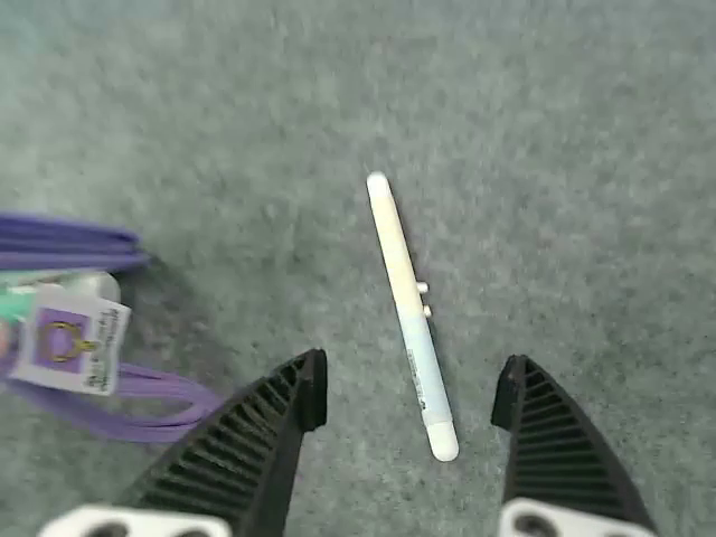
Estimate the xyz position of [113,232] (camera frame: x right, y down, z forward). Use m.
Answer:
(-0.124, -0.018, 0.246)

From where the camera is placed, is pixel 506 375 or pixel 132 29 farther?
pixel 132 29

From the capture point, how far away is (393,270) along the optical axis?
0.246 m

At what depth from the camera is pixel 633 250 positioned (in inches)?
9.88

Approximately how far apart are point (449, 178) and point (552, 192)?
0.178 ft

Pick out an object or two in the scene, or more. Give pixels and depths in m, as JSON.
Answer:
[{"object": "counter", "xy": [582, 168], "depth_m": 0.272}, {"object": "white pen", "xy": [397, 269], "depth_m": 0.246}]

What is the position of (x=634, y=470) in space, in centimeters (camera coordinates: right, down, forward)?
(11.1, 8.4, 21.0)

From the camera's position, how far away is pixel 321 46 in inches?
12.44

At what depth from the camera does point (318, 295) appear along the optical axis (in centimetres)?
24.7

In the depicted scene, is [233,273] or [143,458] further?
[233,273]

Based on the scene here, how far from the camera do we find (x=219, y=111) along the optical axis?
297 millimetres

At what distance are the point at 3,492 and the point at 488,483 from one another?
207 mm

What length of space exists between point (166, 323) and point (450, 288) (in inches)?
5.46

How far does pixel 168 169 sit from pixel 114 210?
3.6cm

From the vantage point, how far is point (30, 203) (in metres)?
0.275

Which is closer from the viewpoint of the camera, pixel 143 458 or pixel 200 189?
pixel 143 458

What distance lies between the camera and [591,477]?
8.4cm

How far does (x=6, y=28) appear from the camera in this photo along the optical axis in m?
0.335
